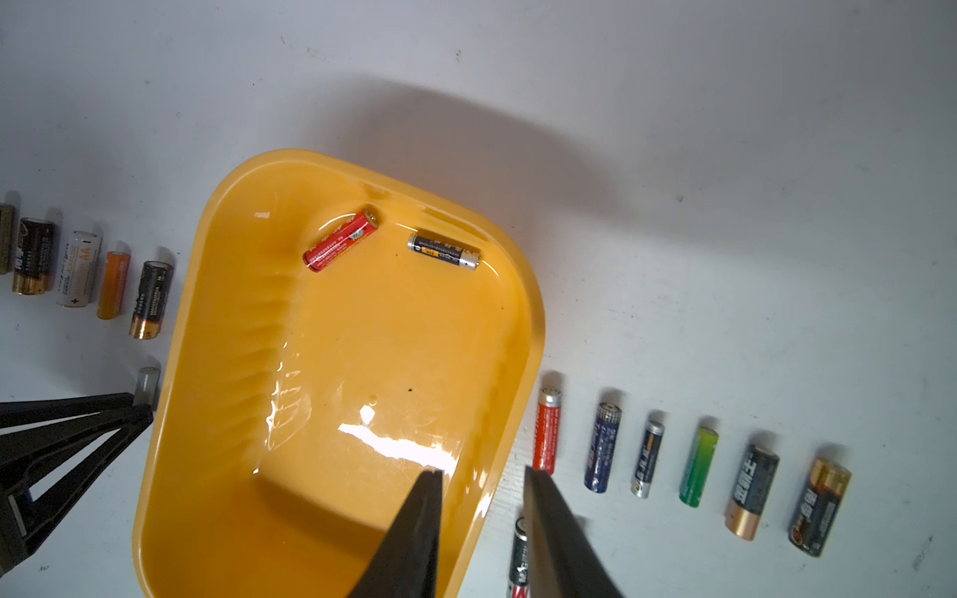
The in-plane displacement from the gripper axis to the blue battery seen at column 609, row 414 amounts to 2.9 in right and 2.1 in down.
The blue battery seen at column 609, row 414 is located 4.8 in from the end effector's fingertips.
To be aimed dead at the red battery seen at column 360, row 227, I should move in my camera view up.
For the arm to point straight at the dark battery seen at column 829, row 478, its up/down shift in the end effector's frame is 3.0 in down.
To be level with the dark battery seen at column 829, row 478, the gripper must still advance 2.4 in.
